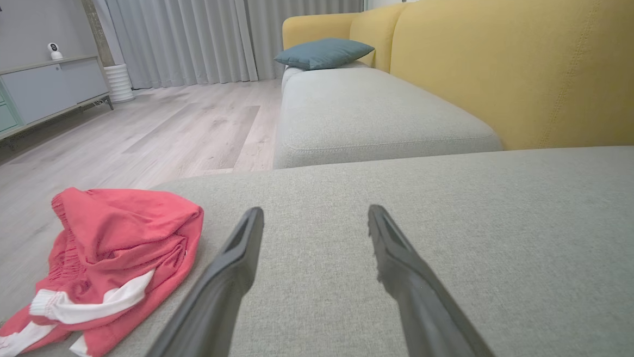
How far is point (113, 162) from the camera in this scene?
1.436 metres

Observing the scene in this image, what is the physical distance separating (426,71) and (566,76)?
61.4 centimetres

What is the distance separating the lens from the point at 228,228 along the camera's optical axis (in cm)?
30.3

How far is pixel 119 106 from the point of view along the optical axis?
2642mm

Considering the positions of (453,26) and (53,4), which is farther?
(53,4)

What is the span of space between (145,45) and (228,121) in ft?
7.584

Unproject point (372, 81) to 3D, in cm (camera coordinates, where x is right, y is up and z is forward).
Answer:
(22.6, 39.4, 109.7)

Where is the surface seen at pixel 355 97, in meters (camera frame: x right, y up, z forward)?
(0.121, 0.256, 0.851)

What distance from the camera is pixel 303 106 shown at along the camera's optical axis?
0.836 metres

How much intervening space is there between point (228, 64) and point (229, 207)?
3591 mm

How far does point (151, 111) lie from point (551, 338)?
285.8 centimetres

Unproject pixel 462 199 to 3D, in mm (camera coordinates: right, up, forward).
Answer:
(176, -25, 318)

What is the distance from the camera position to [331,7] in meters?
3.272

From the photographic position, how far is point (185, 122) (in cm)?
202.6

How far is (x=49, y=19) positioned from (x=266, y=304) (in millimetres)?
3407

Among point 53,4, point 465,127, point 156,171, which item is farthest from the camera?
point 53,4

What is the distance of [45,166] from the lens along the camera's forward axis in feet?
4.696

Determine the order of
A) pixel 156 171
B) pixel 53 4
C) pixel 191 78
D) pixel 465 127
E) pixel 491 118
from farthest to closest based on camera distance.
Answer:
pixel 191 78 → pixel 53 4 → pixel 156 171 → pixel 491 118 → pixel 465 127

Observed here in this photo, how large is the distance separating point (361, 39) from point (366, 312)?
7.376 ft

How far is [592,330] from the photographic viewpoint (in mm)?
178

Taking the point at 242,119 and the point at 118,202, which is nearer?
the point at 118,202

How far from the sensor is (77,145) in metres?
1.702

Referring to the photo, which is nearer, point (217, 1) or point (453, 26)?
point (453, 26)
